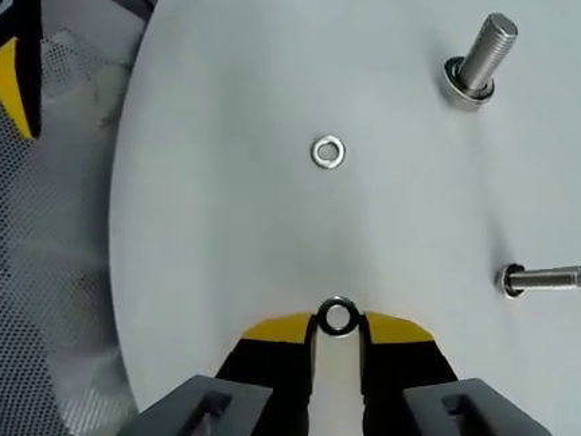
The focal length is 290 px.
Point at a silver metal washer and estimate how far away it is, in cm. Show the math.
Location: (326, 163)
Edge pixels: (316, 140), (339, 163)
Size in pixels = √((339 - 316)² + (163 - 140)²) = 33 px
Real size ≈ 1.8 cm
Depth = focal length · real size / size in pixels = 290 · 1.8 / 33 = 15.8 cm
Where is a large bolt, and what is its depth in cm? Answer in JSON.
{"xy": [467, 74], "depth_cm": 14.2}
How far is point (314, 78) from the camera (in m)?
0.172
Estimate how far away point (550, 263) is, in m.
0.133
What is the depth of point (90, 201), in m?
0.148
